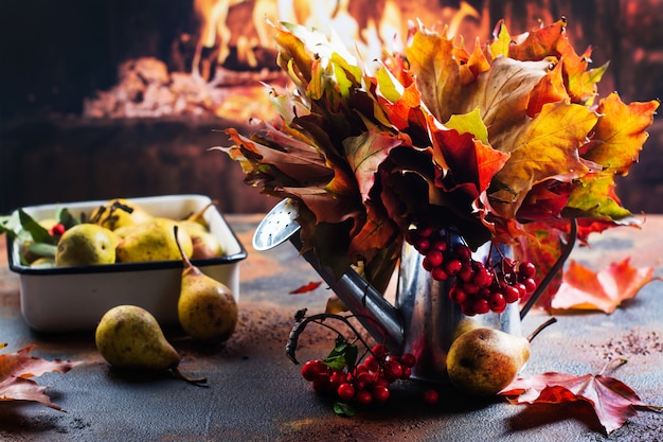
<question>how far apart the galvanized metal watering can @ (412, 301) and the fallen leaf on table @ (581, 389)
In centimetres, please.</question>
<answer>15.3 cm</answer>
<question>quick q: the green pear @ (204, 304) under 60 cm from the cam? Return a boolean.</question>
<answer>False</answer>
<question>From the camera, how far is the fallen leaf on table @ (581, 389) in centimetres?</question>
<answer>102.4 cm</answer>
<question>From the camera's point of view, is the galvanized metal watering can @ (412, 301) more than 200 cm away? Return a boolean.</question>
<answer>False</answer>
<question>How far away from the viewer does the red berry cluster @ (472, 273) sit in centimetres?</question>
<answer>100.0 cm</answer>
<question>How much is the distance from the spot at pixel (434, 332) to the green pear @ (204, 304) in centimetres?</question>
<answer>22.2 cm</answer>
